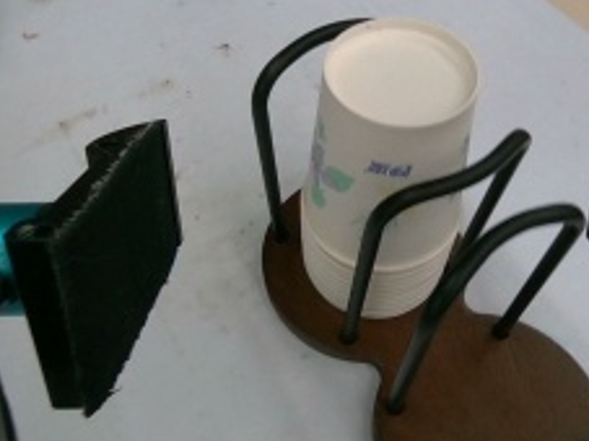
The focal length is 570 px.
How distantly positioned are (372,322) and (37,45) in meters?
0.300

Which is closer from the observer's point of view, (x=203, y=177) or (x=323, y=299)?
(x=323, y=299)

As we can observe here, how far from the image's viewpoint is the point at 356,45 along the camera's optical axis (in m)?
0.197

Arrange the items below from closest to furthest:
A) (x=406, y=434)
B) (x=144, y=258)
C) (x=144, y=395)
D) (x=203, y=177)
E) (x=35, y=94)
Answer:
(x=144, y=258) < (x=406, y=434) < (x=144, y=395) < (x=203, y=177) < (x=35, y=94)

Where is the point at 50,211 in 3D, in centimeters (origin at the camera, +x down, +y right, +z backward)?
(-0.1, -3.3, -7.9)

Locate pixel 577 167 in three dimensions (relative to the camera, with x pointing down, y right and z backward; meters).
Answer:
(-0.033, 0.176, -0.337)

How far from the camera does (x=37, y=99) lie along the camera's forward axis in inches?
14.54

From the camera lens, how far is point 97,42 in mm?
397

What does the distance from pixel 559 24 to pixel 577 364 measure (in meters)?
0.271

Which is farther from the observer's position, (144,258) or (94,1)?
(94,1)

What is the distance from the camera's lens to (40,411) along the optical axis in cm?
26.9

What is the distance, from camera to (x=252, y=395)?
27.0 centimetres

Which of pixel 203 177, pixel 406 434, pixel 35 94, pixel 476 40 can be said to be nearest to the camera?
pixel 406 434

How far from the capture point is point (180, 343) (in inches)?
11.17

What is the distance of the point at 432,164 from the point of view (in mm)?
185

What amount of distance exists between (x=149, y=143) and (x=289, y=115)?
268mm

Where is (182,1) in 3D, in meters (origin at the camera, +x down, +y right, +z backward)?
(-0.165, -0.083, -0.421)

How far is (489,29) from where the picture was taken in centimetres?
40.3

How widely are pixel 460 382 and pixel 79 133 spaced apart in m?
0.262

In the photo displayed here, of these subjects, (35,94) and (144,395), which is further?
(35,94)

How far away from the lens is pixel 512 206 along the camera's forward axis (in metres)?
0.322

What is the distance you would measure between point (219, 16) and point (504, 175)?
0.930ft

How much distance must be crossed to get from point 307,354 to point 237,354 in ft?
0.111
